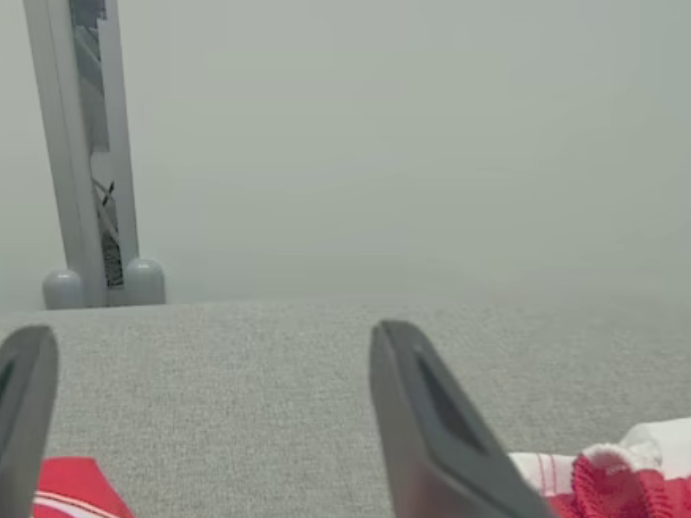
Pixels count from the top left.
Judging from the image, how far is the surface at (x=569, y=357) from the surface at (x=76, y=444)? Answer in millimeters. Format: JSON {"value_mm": 252}
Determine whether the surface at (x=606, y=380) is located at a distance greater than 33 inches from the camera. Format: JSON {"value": false}
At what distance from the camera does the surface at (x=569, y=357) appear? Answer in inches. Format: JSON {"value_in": 16.8}
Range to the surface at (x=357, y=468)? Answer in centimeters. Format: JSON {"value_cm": 32.6}
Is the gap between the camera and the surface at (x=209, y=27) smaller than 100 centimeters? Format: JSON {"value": true}
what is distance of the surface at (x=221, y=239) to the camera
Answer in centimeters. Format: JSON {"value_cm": 75.2}
